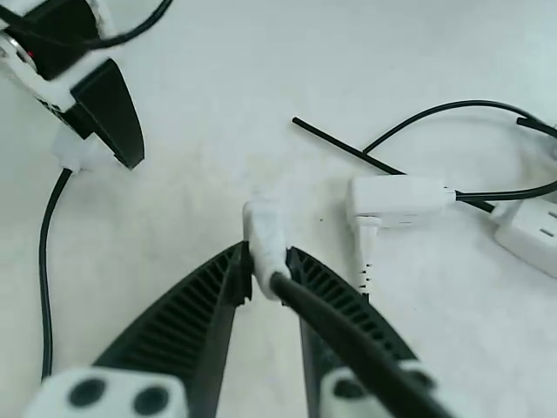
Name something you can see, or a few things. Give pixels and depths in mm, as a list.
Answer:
- plug (262, 228): 139 mm

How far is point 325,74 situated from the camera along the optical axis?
296 millimetres

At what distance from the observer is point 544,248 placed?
0.200m

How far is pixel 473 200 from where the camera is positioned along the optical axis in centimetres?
22.5

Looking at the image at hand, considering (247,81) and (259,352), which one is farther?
(247,81)

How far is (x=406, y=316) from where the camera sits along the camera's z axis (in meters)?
0.203

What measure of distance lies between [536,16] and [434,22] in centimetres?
8.3

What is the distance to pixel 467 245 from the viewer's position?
22.0 cm

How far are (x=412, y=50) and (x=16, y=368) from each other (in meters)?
0.327

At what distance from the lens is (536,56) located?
29.4cm

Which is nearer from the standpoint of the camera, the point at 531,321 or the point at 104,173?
the point at 531,321

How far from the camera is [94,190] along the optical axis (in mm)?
257

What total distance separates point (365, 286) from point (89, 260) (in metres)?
0.157

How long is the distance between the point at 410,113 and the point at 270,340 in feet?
0.579

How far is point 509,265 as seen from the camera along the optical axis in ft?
0.700

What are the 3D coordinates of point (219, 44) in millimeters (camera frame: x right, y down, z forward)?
(-44, -129, 321)

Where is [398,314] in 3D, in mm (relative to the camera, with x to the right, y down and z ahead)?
(64, 57, 203)

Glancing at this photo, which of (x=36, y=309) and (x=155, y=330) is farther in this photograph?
(x=36, y=309)
